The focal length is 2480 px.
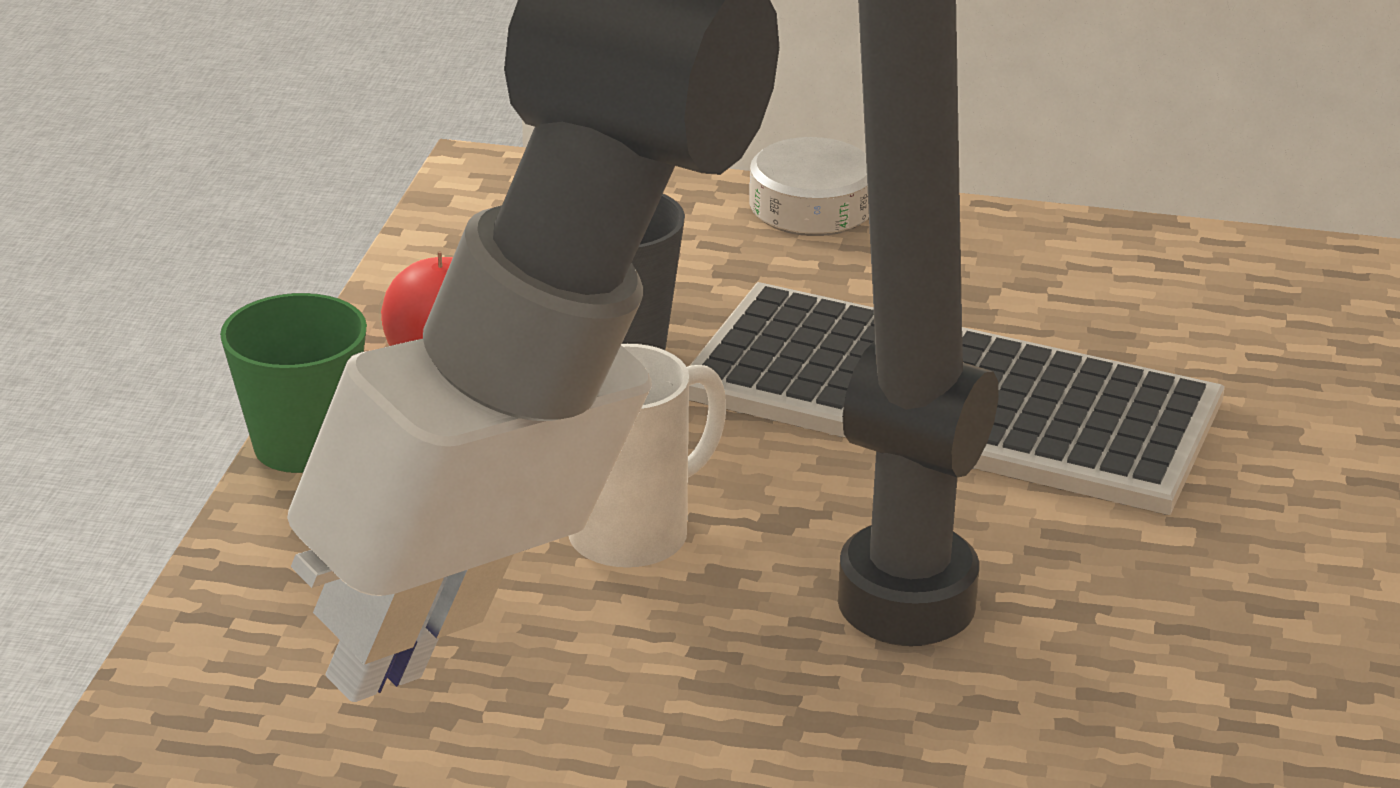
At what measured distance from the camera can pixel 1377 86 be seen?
1.89m

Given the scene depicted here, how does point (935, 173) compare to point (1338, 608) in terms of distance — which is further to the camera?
point (1338, 608)

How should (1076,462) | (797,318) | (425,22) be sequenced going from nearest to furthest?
(1076,462)
(797,318)
(425,22)

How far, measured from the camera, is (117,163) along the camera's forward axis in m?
3.35

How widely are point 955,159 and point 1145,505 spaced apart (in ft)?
1.10

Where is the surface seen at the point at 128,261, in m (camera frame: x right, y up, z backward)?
(-0.720, 0.167, -3.128)

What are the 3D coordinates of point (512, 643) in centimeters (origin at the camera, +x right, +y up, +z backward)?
(-9.7, -12.9, -128.6)

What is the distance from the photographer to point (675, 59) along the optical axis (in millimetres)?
689

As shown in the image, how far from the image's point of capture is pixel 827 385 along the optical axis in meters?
1.47

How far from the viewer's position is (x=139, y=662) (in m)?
1.27

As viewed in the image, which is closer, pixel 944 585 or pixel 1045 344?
pixel 944 585

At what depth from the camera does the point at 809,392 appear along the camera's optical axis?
1462mm

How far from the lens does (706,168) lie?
71.2cm

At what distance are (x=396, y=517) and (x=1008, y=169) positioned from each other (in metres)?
1.30

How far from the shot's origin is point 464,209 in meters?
1.68

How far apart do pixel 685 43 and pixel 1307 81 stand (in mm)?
1305

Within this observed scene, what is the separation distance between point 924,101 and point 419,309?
45.9 centimetres
